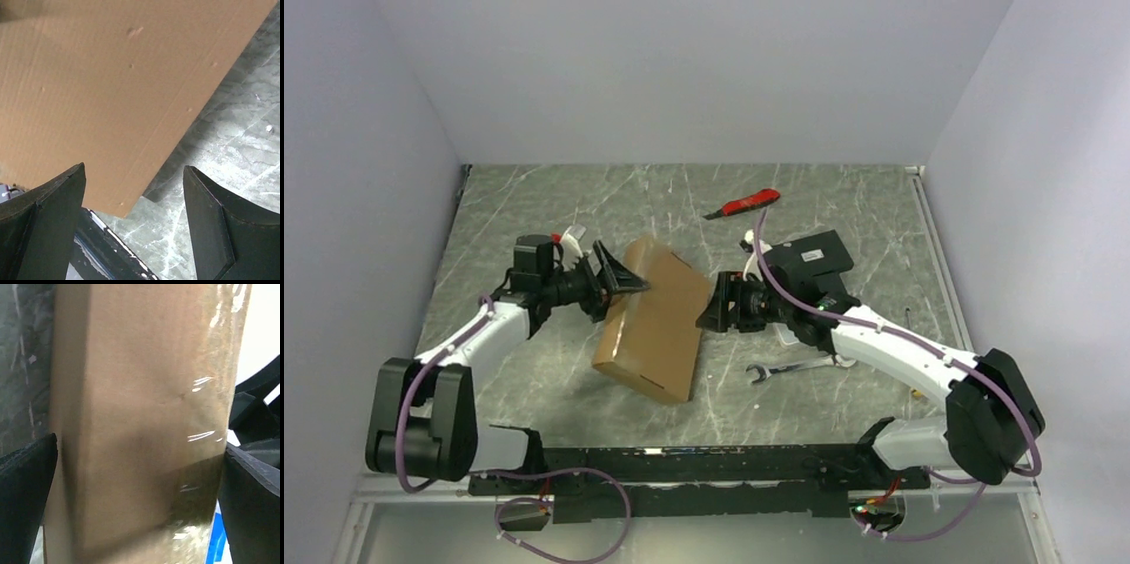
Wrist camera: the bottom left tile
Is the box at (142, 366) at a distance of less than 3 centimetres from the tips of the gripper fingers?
no

